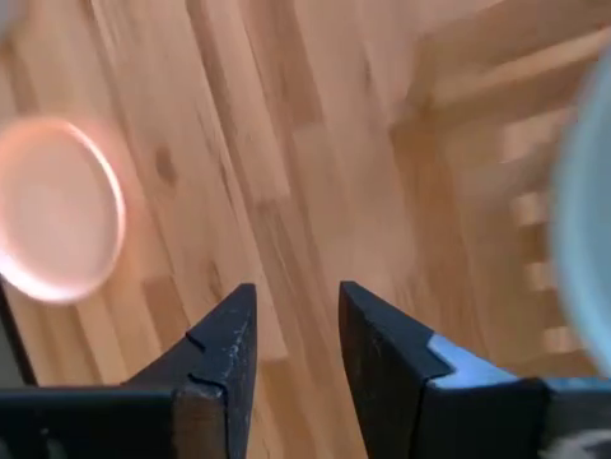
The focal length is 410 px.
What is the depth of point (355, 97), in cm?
32.6
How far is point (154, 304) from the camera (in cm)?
41.7
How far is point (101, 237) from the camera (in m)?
0.419
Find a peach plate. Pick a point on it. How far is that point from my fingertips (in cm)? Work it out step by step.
Where the fingertips would meet: pixel (299, 300), depth ≈ 10.9 cm
Peach plate: pixel (49, 209), depth ≈ 43.3 cm
Forward = object depth - fingertip depth = 43.3 - 10.9 = 32.4 cm
Right of the fingertips ≈ -23.2 cm
Down from the fingertips ≈ -4.0 cm
Straight-line distance = √(forward² + right² + down²) = √(32.4² + (-23.2)² + (-4.0)²) = 40.0 cm
